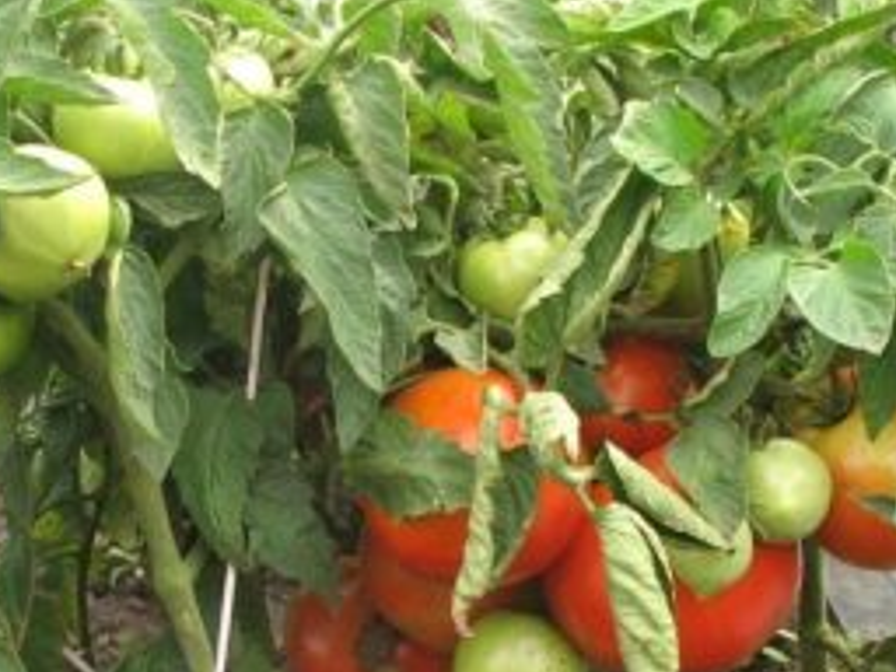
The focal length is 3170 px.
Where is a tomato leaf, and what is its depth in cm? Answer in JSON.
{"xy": [642, 617], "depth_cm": 107.0}
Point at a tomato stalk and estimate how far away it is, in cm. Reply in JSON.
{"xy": [187, 603], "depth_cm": 118.6}
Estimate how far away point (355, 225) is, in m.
1.08
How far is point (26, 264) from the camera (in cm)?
106.2
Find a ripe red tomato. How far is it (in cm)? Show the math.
Position in the image: (694, 614)
Edges: (544, 589), (792, 610)
Apparent size = √((792 - 544)² + (610 - 589)²) = 249 px
Actual size ≈ 9.6 cm
Depth = focal length · actual size / apparent size = 3170 · 9.6 / 249 = 122.2 cm
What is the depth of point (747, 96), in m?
1.14
